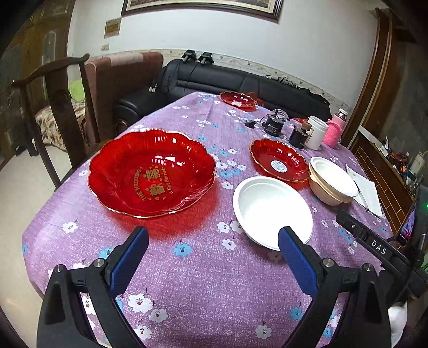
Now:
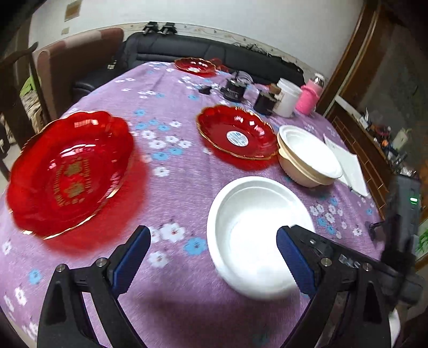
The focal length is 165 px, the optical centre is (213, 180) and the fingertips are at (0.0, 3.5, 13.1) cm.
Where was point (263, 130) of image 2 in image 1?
[298, 160]
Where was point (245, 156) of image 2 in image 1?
[287, 179]
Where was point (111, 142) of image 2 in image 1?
[191, 159]
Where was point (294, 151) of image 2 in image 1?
[321, 176]
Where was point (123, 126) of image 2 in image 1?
[201, 149]
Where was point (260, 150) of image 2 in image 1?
[296, 176]
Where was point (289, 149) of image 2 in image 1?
[317, 174]
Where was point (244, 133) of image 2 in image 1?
[283, 162]
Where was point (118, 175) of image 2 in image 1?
[200, 185]
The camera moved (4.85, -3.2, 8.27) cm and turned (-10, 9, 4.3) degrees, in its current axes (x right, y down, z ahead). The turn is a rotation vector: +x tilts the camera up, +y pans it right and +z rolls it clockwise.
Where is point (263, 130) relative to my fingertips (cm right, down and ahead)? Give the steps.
Match in image 1: (298, 160)
Lens distortion: too large to triangulate
Depth by eye ≈ 32.1 cm
Right of the camera ≈ 10.4 cm
Down from the camera ≈ -10.4 cm
From the fingertips = (right, down, depth) − fingertips = (10.4, -10.4, 32.1) − (0.0, 3.5, 13.1) = (10.4, -13.9, 19.0) cm
Between the fingers? no
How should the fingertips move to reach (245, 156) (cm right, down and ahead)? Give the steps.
Match in image 1: (287, 179)
Lens distortion: too large to triangulate
Depth by eye ≈ 25.4 cm
Right of the camera ≈ 5.1 cm
Down from the camera ≈ -3.7 cm
From the fingertips = (right, down, depth) − fingertips = (5.1, -3.7, 25.4) − (0.0, 3.5, 13.1) = (5.1, -7.2, 12.3) cm
Between the fingers? no
